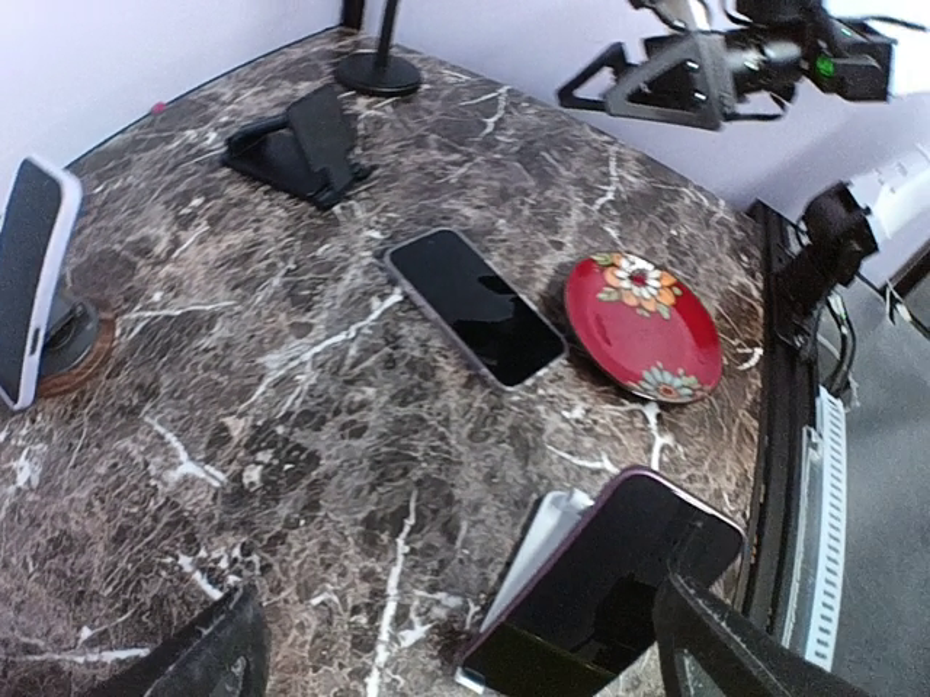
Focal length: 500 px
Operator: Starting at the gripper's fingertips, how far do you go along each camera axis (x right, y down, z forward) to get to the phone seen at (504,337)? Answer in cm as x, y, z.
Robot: (3.5, -6.3, 27.0)
